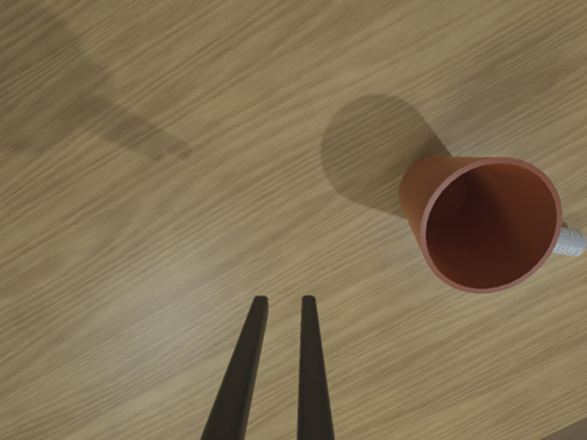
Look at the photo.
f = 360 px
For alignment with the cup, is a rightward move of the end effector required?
Yes.
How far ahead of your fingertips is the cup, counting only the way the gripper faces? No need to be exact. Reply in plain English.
11cm from the fingertips.
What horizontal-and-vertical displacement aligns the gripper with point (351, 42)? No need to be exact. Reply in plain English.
Adjust 4cm to the right and 12cm up.
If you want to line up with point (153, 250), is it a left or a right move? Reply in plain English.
That's left.
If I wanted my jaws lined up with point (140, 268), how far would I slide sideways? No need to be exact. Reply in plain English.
About 12cm to the left, I think.
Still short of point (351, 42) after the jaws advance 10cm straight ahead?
Yes.
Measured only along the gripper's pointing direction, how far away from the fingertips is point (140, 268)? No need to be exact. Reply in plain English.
Something like 13cm.
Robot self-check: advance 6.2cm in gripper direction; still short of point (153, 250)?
Yes.
